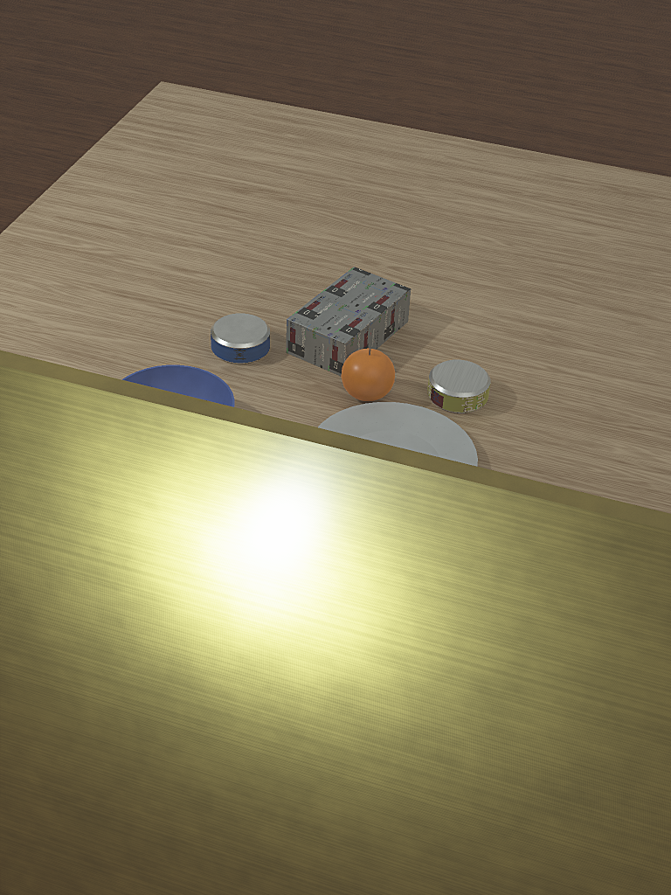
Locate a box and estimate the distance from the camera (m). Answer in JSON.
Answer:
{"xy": [347, 319], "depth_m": 1.921}

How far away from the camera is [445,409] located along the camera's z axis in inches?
73.18

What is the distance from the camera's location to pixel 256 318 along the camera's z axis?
1958 mm

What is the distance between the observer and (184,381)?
1.84 meters

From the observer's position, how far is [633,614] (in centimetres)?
112.6

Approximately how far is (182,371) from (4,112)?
2.43 metres

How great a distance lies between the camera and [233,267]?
2128 mm

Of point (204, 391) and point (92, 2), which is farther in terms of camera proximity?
point (92, 2)

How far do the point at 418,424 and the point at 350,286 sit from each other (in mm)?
277

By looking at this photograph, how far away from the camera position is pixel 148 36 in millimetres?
4428

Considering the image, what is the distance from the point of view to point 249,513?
120.4cm

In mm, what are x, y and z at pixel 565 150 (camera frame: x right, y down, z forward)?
(664, -856, 3917)

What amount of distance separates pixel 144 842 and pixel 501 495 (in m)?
0.75

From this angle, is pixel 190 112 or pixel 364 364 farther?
pixel 190 112

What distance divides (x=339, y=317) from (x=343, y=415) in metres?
0.17

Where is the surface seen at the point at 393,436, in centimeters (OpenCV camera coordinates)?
(7.8, -1.5, 181.1)

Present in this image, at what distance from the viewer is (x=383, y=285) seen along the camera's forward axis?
199.3 cm

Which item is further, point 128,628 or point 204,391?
point 204,391
